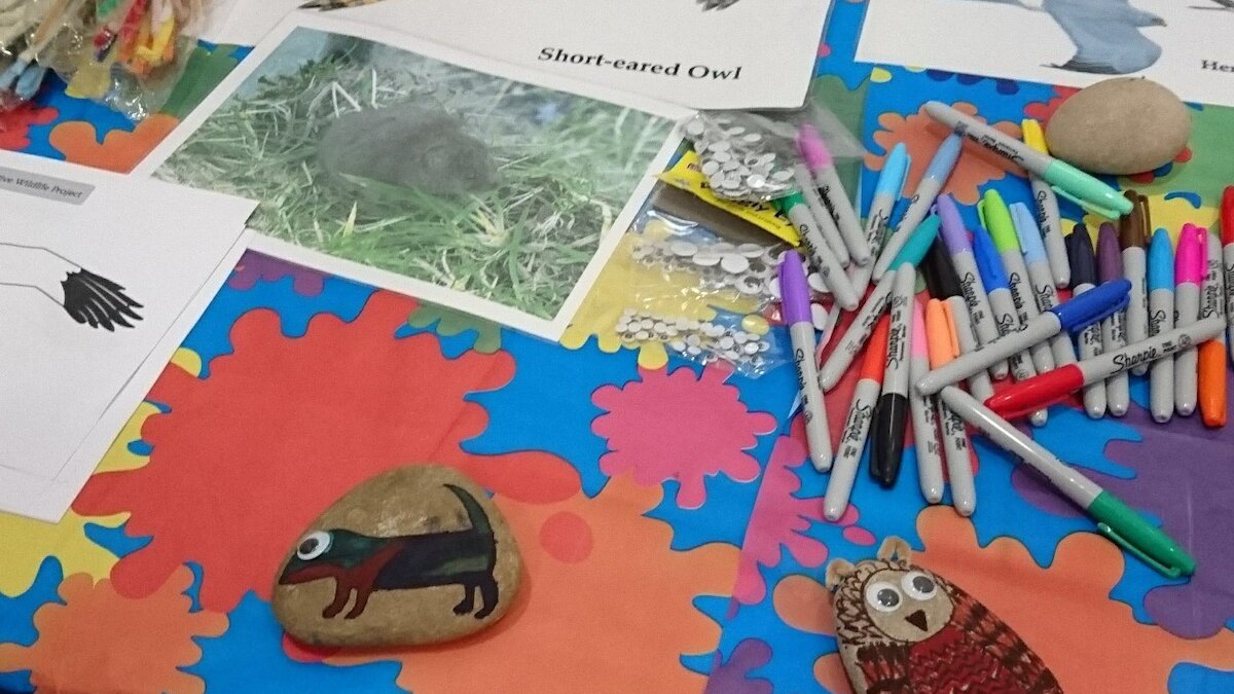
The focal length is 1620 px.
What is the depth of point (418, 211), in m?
0.778
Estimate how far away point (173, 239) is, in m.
0.775
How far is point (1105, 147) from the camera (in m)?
0.768
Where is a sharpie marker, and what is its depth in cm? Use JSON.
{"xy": [1078, 489], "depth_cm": 65.7}
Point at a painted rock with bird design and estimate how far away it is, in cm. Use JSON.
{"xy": [400, 564], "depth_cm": 63.5}
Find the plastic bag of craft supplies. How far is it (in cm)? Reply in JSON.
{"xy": [765, 149], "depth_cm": 78.5}
